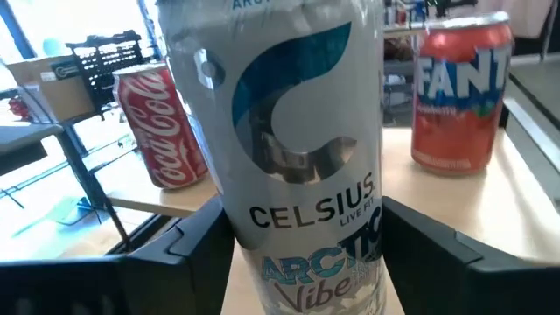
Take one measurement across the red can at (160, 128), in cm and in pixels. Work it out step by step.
True size: about 11.8 cm
Edges: (138, 71), (183, 186)
Size in pixels = sqrt((183 - 138)^2 + (186 - 71)^2) = 123 px
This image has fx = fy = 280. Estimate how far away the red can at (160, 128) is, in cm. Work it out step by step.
Depth = focal length * true size / size in pixels = 280 * 11.8 / 123 = 26.9 cm
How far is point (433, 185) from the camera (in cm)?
24.2
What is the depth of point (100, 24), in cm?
292.2
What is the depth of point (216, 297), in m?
0.074
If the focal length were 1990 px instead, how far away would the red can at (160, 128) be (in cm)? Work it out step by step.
Depth = focal length * true size / size in pixels = 1990 * 11.8 / 123 = 190.9 cm
